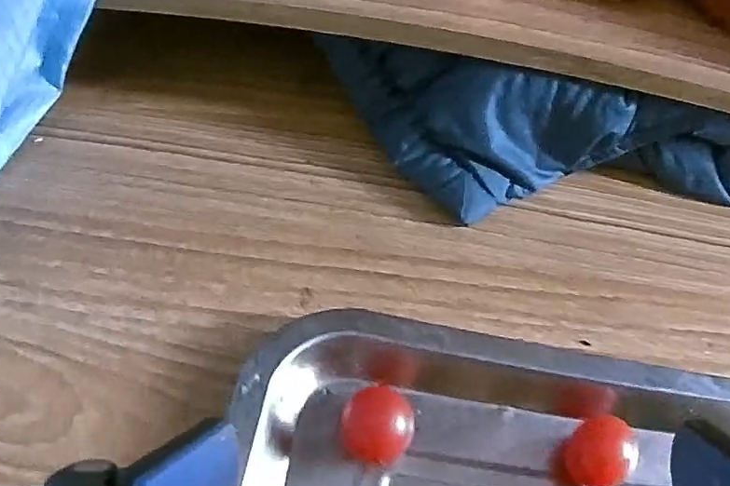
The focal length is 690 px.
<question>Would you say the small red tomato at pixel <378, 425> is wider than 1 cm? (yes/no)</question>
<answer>Yes.</answer>
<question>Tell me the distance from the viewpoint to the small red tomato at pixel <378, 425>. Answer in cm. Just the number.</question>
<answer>21</answer>
